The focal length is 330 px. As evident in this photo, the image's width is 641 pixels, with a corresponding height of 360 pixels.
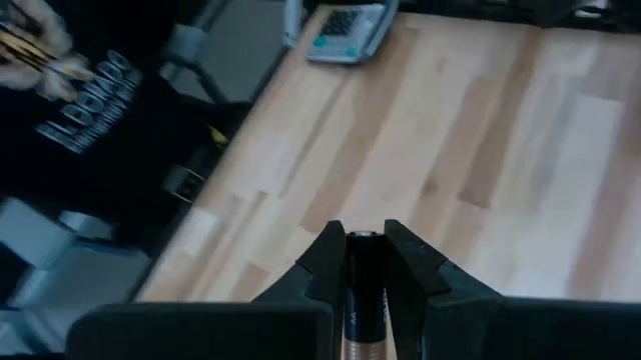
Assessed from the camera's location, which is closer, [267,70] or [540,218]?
[540,218]

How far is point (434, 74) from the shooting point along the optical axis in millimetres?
493

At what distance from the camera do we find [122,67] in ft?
1.916

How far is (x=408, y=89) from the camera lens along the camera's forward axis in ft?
1.623

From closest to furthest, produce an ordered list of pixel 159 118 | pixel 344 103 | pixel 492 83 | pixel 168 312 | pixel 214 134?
pixel 168 312 < pixel 492 83 < pixel 344 103 < pixel 159 118 < pixel 214 134

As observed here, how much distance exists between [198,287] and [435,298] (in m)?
0.470

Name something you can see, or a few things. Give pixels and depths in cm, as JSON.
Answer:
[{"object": "battery", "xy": [365, 299], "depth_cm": 9.9}]

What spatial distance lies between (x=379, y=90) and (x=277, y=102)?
177mm

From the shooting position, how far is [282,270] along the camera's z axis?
0.436m

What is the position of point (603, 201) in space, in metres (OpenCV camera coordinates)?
(0.309, 0.022, 0.356)

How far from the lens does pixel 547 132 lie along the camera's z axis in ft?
1.330

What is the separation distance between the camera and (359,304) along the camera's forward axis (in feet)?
0.325

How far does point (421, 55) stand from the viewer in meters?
0.514

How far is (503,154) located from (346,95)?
0.249m

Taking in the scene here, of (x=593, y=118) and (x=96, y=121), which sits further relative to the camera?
(x=96, y=121)

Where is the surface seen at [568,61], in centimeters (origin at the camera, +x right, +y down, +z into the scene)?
(33.1, -16.5, 43.5)

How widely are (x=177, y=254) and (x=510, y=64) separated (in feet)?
1.868

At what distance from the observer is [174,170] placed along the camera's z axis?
1.636ft
